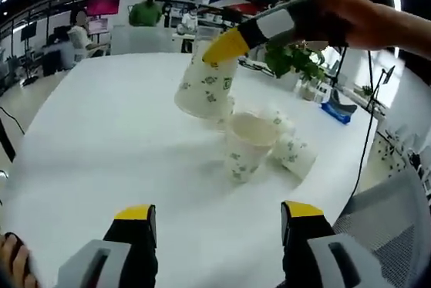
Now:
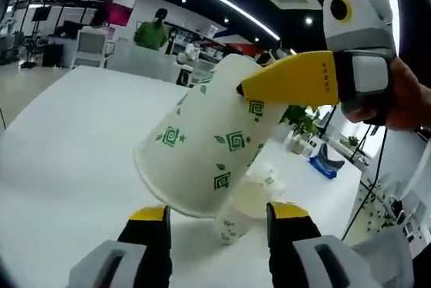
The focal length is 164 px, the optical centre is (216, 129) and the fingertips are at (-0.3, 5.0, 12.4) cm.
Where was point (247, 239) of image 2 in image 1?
[259, 178]
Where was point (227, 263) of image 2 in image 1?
[241, 201]
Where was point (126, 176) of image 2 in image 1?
[143, 143]
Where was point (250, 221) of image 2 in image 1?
[256, 150]
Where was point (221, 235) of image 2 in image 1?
[232, 172]
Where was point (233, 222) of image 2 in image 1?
[239, 154]
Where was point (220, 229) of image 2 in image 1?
[230, 166]
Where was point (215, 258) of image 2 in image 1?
[228, 195]
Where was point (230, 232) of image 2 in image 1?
[238, 166]
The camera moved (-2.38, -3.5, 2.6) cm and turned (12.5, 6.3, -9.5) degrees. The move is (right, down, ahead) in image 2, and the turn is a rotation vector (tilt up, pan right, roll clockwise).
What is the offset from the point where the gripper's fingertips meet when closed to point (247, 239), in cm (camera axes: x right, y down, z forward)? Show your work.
Same point in image 1: (259, 178)
Lens distortion: too large to triangulate
Depth by eye ≈ 23.3 cm
Right of the camera ≈ 5.3 cm
Down from the camera ≈ 19.0 cm
From the fingertips = (right, down, depth) - fingertips = (5.3, 19.0, 23.3) - (-0.3, 5.0, 12.4) = (5.6, 14.0, 10.9) cm
Would the fingertips close on that exact spot? no
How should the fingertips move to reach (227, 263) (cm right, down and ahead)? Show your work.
Same point in image 1: (241, 201)
Lens distortion: too large to triangulate
Depth by eye ≈ 17.9 cm
Right of the camera ≈ 1.5 cm
Down from the camera ≈ 19.5 cm
From the fingertips = (right, down, depth) - fingertips = (1.5, 19.5, 17.9) - (-0.3, 5.0, 12.4) = (1.8, 14.5, 5.5) cm
Would the fingertips close on that exact spot? no
